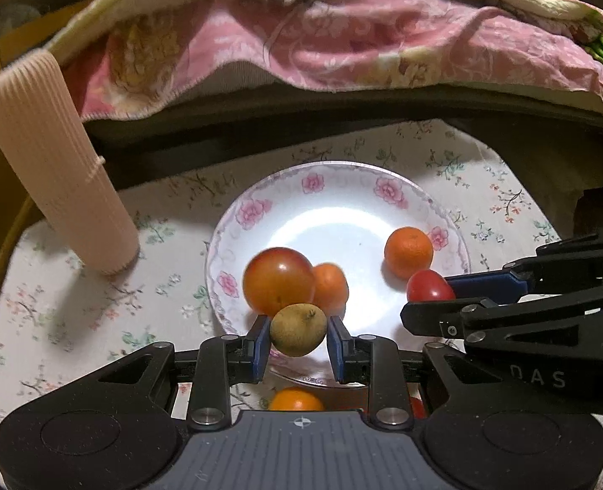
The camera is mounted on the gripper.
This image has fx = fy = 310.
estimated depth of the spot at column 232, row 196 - 0.283 metres
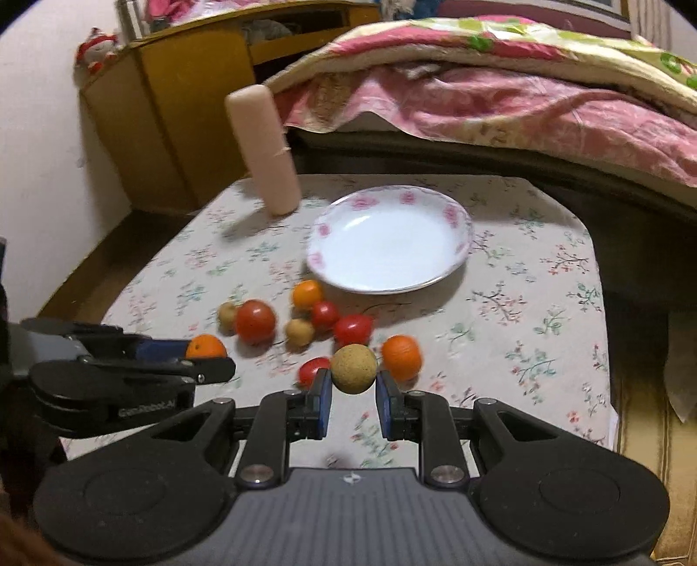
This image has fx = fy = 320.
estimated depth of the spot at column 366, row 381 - 0.134 metres
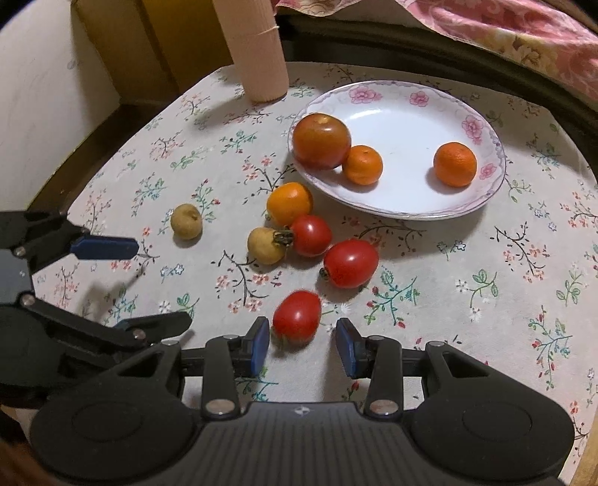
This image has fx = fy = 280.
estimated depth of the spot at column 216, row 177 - 0.249 metres
